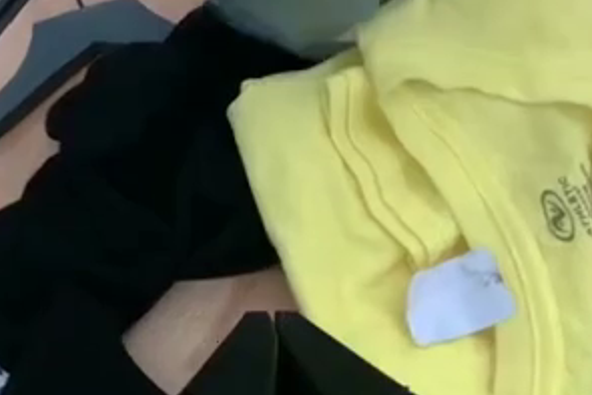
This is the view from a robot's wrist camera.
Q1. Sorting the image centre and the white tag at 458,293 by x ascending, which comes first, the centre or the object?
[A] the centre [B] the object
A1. A

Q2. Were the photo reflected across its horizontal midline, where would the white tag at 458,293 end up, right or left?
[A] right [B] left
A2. A

